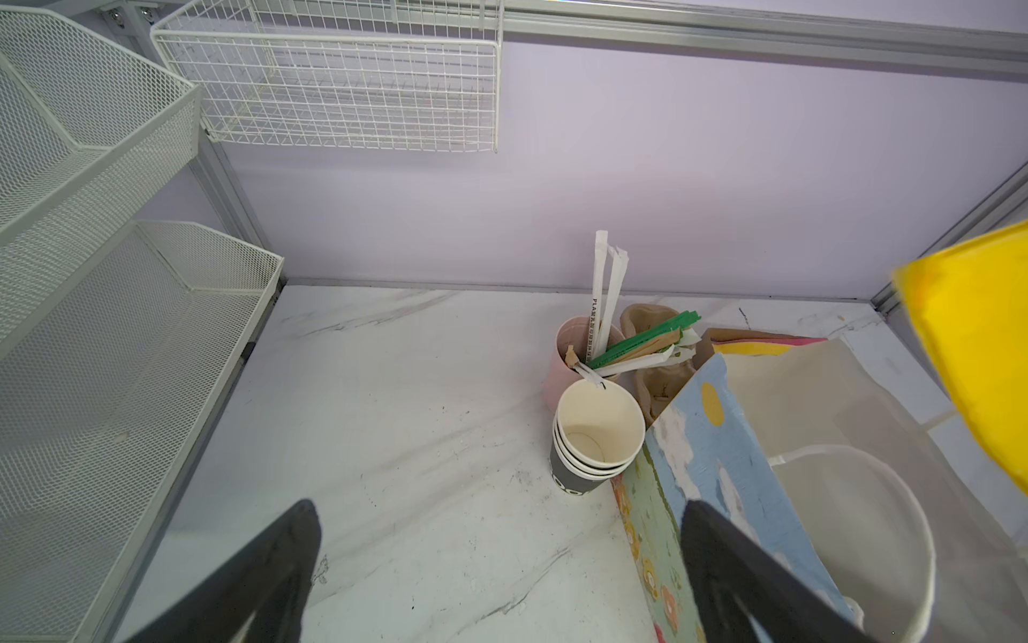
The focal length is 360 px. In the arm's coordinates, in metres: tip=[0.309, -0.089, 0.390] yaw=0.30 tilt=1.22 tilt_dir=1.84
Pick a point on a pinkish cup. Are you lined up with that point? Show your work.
Pinkish cup: pixel (573, 333)
Going straight down, the gripper lands at: (475, 642)
Error right in the image ≈ 0.118 m
Error up in the image ≈ 0.290 m
Image right, in the arm's axes = (cos(yaw), sin(yaw)) = (cos(0.30), sin(0.30)) = (0.955, 0.296)
Image up, in the arm's axes = (-sin(yaw), cos(yaw)) = (-0.296, 0.955)
Move = error right × image right + error up × image up = 0.118 × (0.955, 0.296) + 0.290 × (-0.296, 0.955) = (0.027, 0.312) m
Goal = tip + move = (0.309, -0.089) + (0.027, 0.312) = (0.336, 0.223) m
Distance to move = √(0.027² + 0.312²) = 0.313 m
Lined up (within 0.02 m)? 0.313 ≥ 0.02, so no
